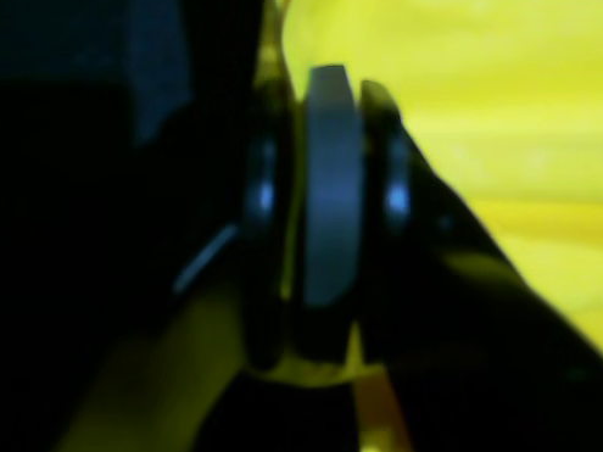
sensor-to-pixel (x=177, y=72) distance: 0.163 meters
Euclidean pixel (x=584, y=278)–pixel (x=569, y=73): 0.052 meters
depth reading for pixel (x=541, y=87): 0.162 meters
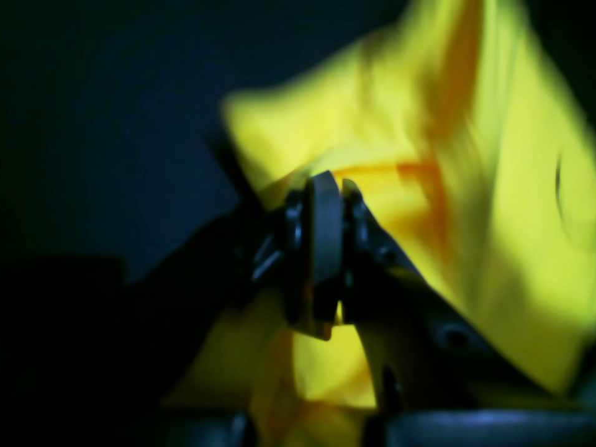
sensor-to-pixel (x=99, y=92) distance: 0.172 meters
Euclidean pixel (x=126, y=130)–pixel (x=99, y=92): 0.024 meters
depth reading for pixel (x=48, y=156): 0.160 meters
